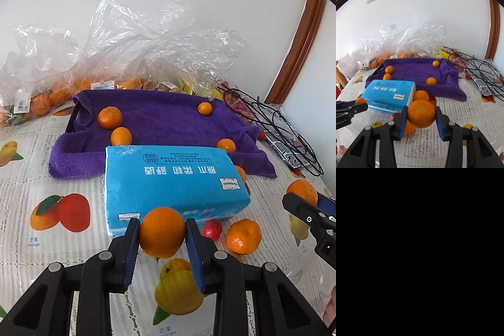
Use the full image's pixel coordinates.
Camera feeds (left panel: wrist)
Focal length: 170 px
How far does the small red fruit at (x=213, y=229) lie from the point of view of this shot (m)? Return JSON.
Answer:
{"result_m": 0.179}
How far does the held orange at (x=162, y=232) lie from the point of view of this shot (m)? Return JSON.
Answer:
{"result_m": 0.100}
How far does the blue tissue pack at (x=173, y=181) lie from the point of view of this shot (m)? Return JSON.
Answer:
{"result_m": 0.162}
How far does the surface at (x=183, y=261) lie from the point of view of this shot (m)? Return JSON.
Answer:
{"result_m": 0.168}
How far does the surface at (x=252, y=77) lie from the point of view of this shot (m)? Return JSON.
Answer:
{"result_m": 0.533}
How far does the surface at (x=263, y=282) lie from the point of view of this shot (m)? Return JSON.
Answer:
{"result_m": 0.056}
